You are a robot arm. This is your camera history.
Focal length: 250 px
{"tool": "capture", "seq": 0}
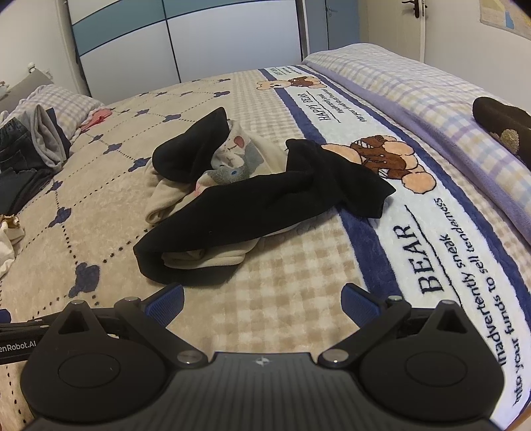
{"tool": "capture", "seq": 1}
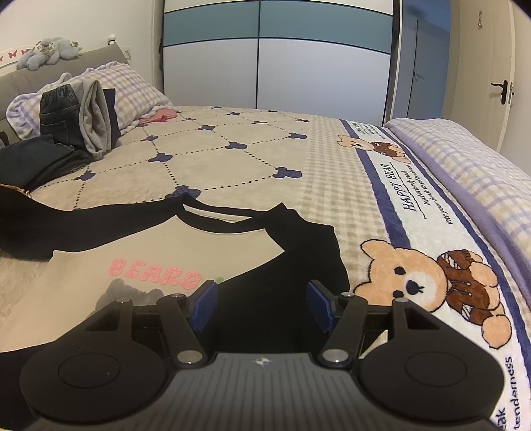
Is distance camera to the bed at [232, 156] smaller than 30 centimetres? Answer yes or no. No.
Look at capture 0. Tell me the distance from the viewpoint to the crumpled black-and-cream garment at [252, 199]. 24.2 centimetres.
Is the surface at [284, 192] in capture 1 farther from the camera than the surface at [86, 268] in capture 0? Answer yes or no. Yes.
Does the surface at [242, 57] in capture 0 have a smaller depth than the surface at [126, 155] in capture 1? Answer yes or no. No.
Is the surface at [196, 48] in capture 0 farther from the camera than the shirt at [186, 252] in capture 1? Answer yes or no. Yes.
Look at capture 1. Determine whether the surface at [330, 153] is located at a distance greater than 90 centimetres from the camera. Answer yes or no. No.
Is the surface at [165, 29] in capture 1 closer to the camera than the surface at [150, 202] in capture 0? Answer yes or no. No.
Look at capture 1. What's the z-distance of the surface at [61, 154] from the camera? 47.5 centimetres.
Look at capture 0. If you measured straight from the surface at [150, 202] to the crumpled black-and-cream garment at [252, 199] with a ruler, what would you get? 15.2 centimetres.
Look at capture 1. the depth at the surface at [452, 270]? 25.3 centimetres.
